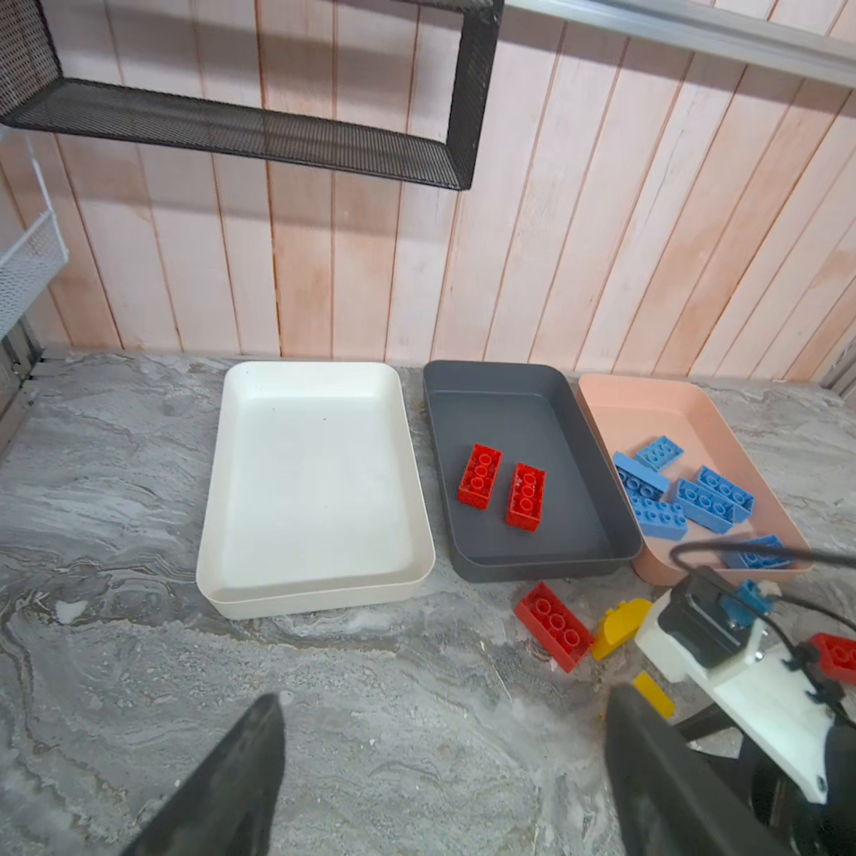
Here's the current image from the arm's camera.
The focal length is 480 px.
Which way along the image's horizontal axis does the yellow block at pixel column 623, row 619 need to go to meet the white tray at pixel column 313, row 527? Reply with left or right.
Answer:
left
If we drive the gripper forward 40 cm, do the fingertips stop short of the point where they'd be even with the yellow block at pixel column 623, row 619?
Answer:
no
